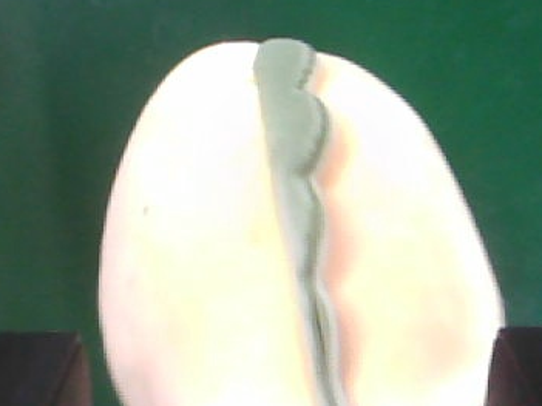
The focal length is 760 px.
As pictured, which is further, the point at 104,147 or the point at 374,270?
the point at 104,147

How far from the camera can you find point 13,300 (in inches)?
8.29

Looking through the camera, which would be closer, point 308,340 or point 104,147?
point 308,340

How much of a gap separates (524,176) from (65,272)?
4.99 inches

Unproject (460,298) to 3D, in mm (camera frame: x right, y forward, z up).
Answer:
(38, 154, -19)

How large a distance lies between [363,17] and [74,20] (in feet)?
0.261

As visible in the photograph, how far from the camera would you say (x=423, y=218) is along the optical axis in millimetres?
158

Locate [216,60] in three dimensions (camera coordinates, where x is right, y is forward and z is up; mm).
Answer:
(-12, 175, 33)

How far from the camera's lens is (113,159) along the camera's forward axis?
210 millimetres

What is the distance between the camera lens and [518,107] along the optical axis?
20.5 cm

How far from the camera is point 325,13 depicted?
207 mm

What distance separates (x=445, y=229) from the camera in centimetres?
16.5

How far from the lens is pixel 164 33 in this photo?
21.0cm

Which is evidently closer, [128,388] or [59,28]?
[128,388]

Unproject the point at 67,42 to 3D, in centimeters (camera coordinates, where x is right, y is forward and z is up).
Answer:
(-5.6, 21.2, 4.4)

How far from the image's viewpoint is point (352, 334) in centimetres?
14.6

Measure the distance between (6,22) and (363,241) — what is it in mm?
125

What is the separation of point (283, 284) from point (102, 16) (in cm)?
10.6

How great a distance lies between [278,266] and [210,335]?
0.062 feet

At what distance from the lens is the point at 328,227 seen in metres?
0.148

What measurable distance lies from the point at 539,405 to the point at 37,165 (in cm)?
15.7
